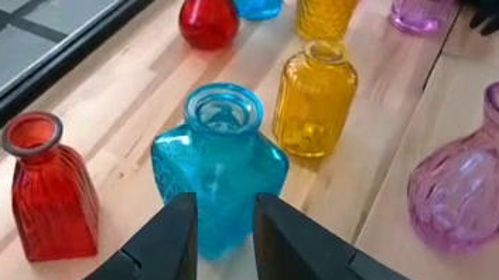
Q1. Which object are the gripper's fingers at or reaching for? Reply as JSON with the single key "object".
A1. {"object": "blue glass vase"}

Q2. fingertips to the cyan vase at (221, 164), forward component along the gripper's axis only? Roughly is fine.
A2. The cyan vase at (221, 164) is 0.15 m ahead.

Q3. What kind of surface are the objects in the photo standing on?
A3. A light wooden surface

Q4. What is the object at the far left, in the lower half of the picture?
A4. A red glass bottle

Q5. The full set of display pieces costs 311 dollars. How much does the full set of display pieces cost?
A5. 311 dollars

